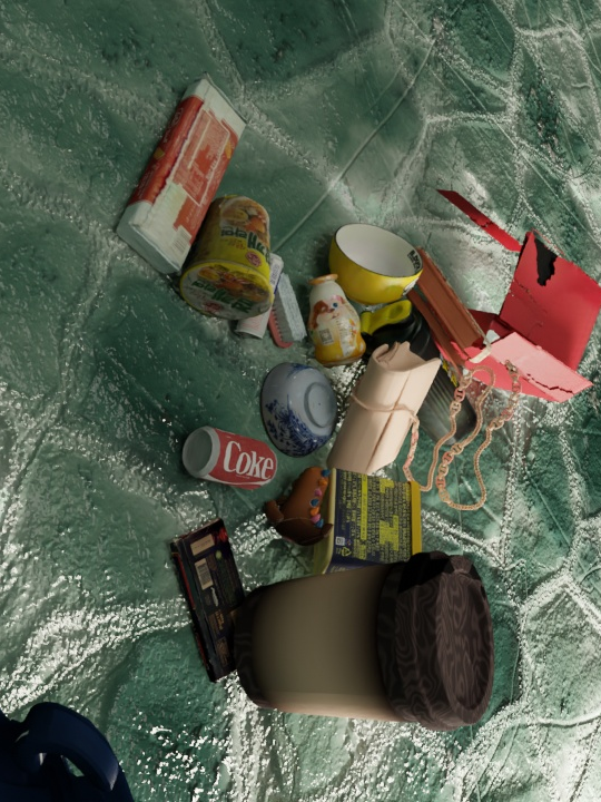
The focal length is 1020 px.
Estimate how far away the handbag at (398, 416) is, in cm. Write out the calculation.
Edges: (364, 367), (513, 416)
True size ≈ 18.0 cm
Size in the image = √((513 − 364)² + (416 − 367)²) = 157 px
Depth = focal length × true size / size in the image = 1020 × 18.0 / 157 = 116.9 cm
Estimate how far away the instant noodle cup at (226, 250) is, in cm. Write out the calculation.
Edges: (226, 195), (226, 320)
True size ≈ 13.3 cm
Size in the image = 320 − 195 = 125 px
Depth = focal length × true size / size in the image = 1020 × 13.3 / 125 = 108.5 cm
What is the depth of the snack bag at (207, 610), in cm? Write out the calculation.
Edges: (195, 530), (233, 671)
True size ≈ 15.0 cm
Size in the image = √((233 − 195)² + (671 − 530)²) = 146 px
Depth = focal length × true size / size in the image = 1020 × 15.0 / 146 = 104.8 cm
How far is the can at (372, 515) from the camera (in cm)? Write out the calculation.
Edges: (313, 546), (421, 546)
True size ≈ 12.2 cm
Size in the image = 421 − 313 = 108 px
Depth = focal length × true size / size in the image = 1020 × 12.2 / 108 = 115.2 cm
